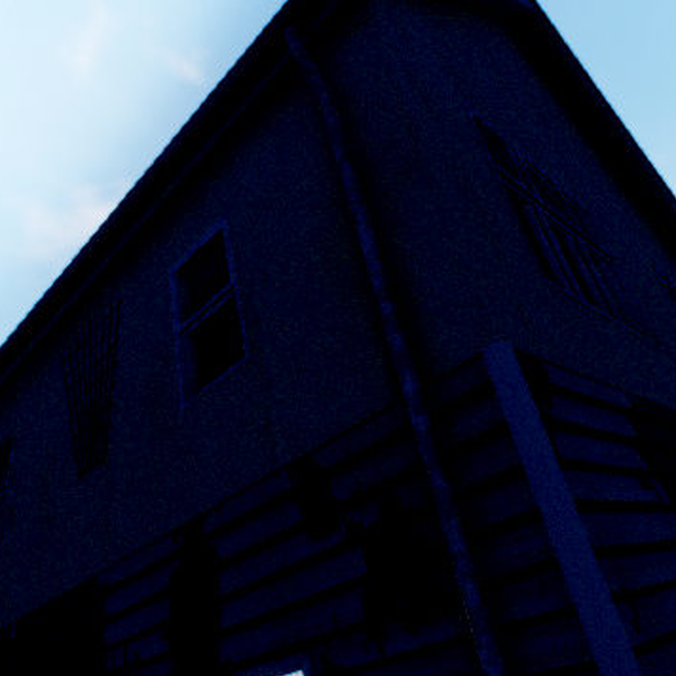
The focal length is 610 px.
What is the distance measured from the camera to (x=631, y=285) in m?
7.03

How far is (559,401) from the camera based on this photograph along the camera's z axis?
3602mm

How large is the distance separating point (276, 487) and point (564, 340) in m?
2.34

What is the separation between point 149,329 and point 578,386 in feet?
14.2

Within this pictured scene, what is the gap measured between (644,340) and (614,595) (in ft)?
12.7

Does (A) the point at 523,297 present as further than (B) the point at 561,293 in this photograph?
No

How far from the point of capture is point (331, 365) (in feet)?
14.2

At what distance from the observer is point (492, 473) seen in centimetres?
326

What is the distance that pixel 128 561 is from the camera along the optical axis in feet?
18.8

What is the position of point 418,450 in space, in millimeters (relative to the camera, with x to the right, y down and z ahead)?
(493, 674, 3638)

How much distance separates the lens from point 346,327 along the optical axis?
170 inches

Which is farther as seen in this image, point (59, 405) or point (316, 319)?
point (59, 405)

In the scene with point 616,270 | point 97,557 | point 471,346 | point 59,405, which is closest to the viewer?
point 471,346

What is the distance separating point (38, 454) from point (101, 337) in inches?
73.1

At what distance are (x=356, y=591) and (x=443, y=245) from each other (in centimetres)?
222

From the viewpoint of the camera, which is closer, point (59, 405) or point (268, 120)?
point (268, 120)

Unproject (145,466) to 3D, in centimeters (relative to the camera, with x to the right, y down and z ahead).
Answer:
(-182, 121, 588)

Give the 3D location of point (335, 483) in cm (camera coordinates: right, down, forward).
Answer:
(-1, 96, 407)

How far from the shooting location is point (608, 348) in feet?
16.3

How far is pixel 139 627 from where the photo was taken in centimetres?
537

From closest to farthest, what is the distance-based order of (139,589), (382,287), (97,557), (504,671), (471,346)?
(504,671) → (471,346) → (382,287) → (139,589) → (97,557)

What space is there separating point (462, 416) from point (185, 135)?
13.0 feet

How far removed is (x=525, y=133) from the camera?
695cm
